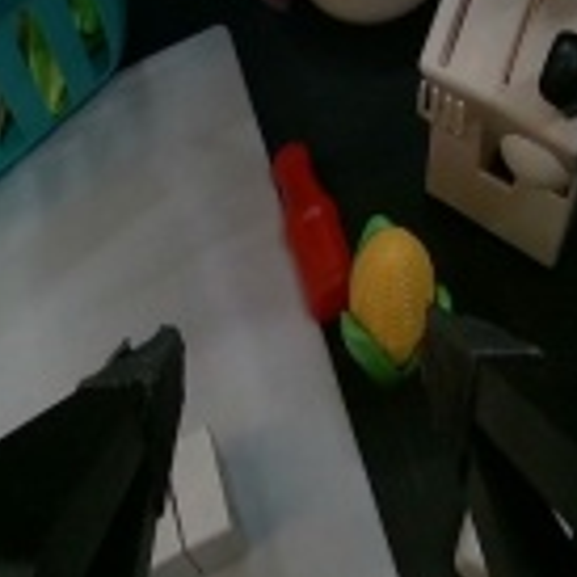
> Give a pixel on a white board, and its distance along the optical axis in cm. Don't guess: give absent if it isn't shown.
(x=103, y=254), 37 cm
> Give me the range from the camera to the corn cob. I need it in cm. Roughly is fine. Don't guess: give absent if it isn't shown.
28 cm
